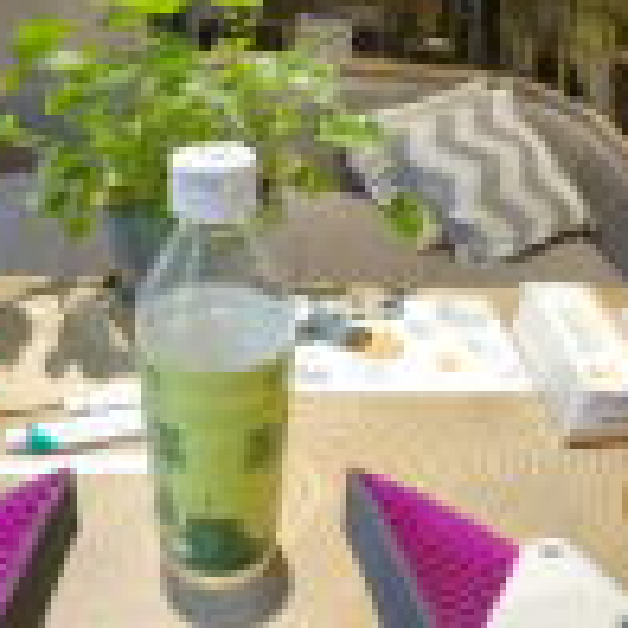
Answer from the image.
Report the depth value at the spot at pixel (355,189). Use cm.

The depth is 138.1 cm.

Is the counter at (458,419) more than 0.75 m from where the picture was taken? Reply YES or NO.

NO.

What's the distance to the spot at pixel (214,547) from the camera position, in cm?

The depth is 23.9 cm.

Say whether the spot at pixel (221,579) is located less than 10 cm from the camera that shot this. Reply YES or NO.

NO.

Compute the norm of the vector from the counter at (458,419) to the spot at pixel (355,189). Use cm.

About 105.4 cm, straight-line.

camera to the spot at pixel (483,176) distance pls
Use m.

I'd say 1.167 m.

